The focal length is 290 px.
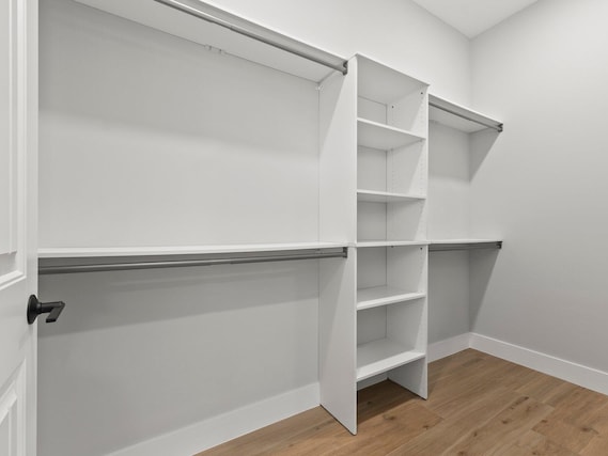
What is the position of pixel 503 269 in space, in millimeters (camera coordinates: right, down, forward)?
(1738, 363, 2431)

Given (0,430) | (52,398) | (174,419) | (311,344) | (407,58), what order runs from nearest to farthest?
(0,430), (52,398), (174,419), (311,344), (407,58)

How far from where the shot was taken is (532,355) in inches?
88.0

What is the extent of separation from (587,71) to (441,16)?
1.19 meters

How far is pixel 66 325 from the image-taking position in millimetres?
1219

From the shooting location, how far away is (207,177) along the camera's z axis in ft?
4.93

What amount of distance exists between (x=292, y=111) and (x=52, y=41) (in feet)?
3.56

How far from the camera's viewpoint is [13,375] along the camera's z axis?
0.63 meters

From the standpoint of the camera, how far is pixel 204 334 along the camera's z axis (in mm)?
1491

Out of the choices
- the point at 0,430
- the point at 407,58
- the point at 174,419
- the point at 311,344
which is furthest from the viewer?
the point at 407,58

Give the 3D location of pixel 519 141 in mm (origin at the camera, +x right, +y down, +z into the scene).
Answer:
(1804, -721, 2331)

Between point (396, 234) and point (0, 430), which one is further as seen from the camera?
point (396, 234)

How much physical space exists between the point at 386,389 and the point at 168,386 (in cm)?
140

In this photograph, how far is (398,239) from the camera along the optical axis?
2021 millimetres

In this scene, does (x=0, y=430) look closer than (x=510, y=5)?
Yes

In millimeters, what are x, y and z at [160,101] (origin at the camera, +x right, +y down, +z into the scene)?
(-676, -598, 1396)

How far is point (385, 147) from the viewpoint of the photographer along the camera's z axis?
209 cm

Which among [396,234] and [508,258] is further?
[508,258]

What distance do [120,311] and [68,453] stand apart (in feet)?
1.90

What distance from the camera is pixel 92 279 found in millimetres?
1258

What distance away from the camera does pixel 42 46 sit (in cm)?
118

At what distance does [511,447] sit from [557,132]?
2.16 m

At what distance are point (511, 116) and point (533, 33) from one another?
0.65 metres
